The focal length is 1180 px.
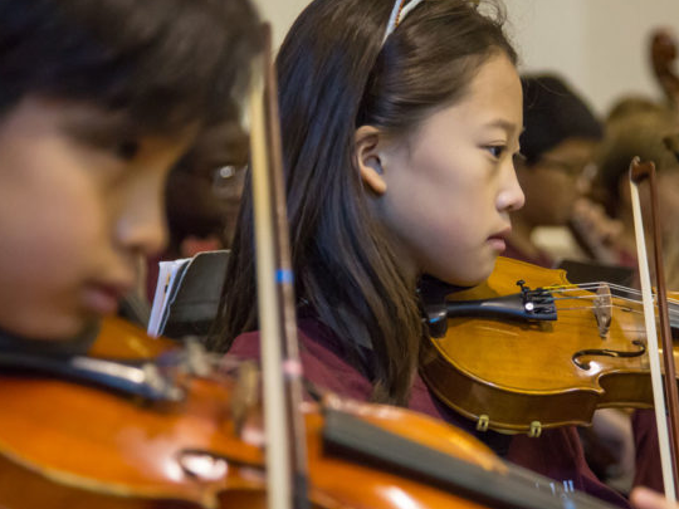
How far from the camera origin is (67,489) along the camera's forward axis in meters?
0.70

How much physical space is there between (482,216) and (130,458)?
56 cm

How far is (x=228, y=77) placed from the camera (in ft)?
2.53

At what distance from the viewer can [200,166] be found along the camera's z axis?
6.79 feet

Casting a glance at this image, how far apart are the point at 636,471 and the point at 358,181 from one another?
55cm

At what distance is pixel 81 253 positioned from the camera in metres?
0.72

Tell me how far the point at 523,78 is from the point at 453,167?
292 mm

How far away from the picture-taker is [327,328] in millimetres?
1175

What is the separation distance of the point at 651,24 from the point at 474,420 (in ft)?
15.3

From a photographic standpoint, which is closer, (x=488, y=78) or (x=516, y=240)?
(x=488, y=78)

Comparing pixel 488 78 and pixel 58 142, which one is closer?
pixel 58 142

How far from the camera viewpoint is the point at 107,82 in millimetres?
724

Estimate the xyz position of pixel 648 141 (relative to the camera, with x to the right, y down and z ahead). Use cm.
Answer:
(86, -32, 322)

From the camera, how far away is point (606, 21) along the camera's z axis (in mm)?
5591

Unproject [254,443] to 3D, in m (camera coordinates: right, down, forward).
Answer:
(-0.05, 0.12, 0.76)

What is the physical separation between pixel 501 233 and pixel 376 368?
0.20 metres

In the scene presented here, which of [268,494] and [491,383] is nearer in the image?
[268,494]

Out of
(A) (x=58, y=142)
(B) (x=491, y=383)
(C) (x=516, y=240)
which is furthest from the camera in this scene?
(C) (x=516, y=240)

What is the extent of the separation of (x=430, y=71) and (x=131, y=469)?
624 mm

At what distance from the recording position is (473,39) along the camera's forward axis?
49.3 inches

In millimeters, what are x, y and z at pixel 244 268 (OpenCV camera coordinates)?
(-93, 14, 1180)

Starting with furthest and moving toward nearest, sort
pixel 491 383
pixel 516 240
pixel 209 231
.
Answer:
pixel 516 240, pixel 209 231, pixel 491 383

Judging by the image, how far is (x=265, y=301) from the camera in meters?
0.71
